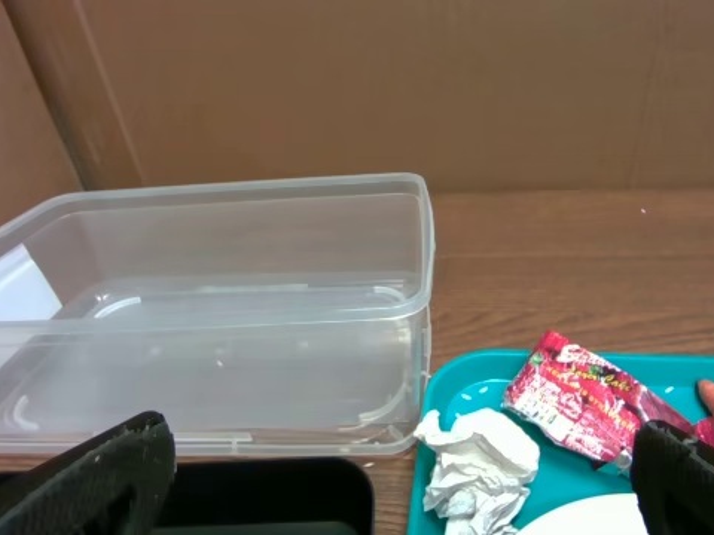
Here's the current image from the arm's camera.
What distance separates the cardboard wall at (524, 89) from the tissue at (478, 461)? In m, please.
0.443

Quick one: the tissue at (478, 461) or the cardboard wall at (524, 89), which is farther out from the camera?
cardboard wall

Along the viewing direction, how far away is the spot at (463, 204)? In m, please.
0.575

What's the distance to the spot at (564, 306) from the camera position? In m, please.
0.387

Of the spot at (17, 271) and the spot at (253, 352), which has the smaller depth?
spot at (253, 352)

